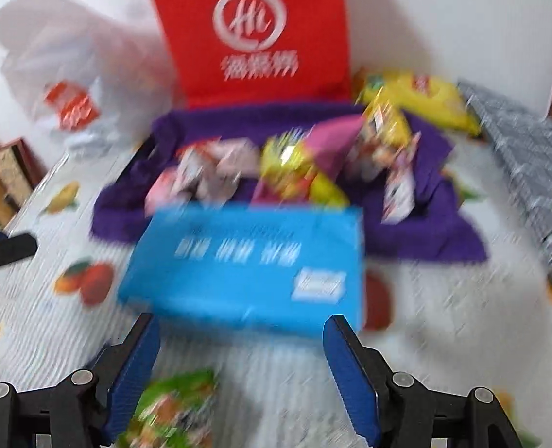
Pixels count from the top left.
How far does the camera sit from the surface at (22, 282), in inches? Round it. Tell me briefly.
Relative to the camera, the surface at (22, 282) sits at a depth of 10 in.
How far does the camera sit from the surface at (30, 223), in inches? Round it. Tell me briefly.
Relative to the camera, the surface at (30, 223) sits at a depth of 13 in.
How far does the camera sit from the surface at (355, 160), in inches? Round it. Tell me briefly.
Relative to the camera, the surface at (355, 160) sits at a depth of 10 in.
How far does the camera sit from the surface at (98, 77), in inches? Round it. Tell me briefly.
Relative to the camera, the surface at (98, 77) sits at a depth of 12 in.
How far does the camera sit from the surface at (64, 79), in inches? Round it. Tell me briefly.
Relative to the camera, the surface at (64, 79) sits at a depth of 12 in.
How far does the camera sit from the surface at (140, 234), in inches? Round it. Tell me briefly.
Relative to the camera, the surface at (140, 234) sits at a depth of 10 in.
